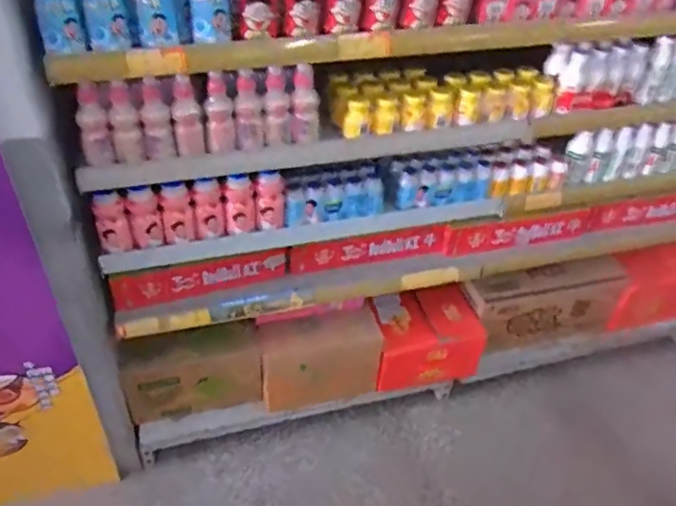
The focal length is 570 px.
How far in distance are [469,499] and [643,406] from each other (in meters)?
0.60

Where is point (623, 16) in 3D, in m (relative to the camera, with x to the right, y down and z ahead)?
(0.546, -0.454, 1.131)

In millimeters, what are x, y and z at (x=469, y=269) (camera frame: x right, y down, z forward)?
(333, 43, 1471)

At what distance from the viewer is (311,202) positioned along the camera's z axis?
3.844 ft

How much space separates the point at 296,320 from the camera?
1392 millimetres

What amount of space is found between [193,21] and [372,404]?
3.842 feet

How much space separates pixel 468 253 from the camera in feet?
4.74

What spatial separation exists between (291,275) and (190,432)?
0.50 meters

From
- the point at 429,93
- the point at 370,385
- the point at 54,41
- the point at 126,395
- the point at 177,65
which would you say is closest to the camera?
the point at 54,41

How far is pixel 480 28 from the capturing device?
1063 millimetres

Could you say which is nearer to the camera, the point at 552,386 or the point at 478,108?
the point at 478,108

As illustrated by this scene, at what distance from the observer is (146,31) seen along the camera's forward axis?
87.4cm

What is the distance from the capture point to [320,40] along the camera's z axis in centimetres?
94.8

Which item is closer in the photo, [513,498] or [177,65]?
[177,65]

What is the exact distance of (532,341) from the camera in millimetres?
1701

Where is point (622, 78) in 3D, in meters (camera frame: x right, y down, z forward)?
(0.587, -0.361, 1.220)

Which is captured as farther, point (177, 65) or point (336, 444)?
point (336, 444)

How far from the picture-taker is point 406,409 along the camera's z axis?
167.8 centimetres

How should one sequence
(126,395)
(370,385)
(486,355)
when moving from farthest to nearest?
1. (486,355)
2. (370,385)
3. (126,395)

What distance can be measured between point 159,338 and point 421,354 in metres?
0.70

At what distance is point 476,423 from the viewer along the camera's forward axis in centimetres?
168.2

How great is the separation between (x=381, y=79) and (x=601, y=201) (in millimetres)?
702

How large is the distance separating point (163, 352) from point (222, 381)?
19.4 centimetres
